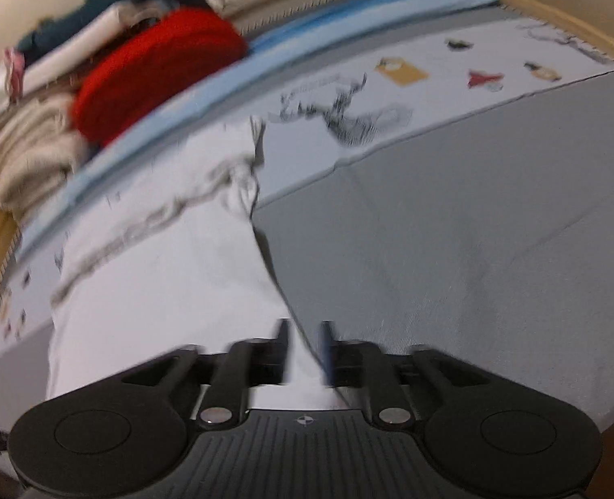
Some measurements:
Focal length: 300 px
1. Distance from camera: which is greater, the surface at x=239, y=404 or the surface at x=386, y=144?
surface at x=386, y=144
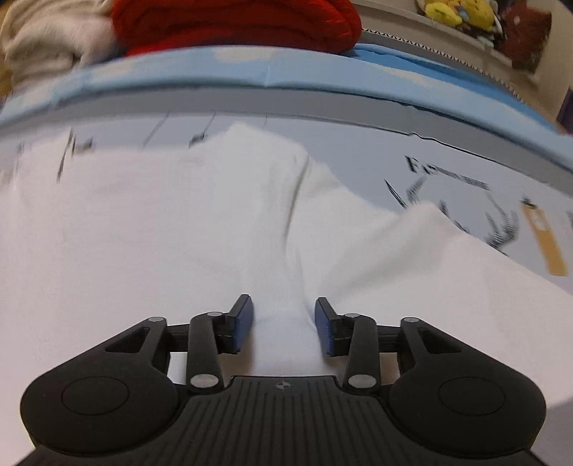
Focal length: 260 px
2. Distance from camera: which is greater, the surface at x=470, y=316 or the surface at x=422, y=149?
surface at x=422, y=149
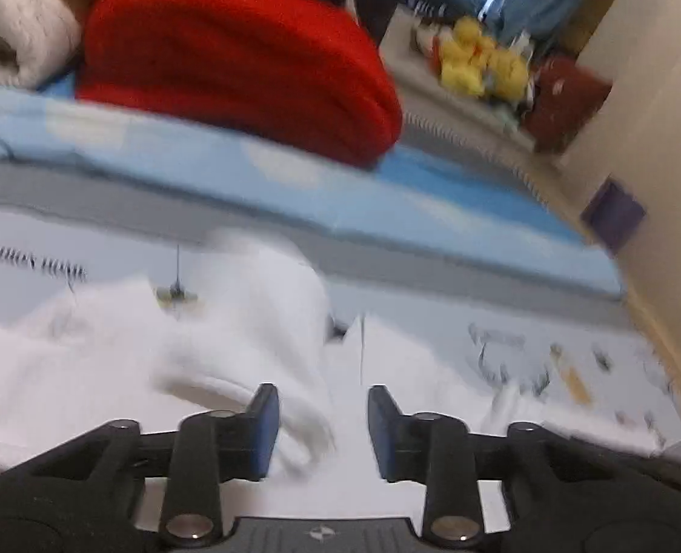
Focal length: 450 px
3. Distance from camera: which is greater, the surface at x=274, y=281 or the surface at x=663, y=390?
surface at x=663, y=390
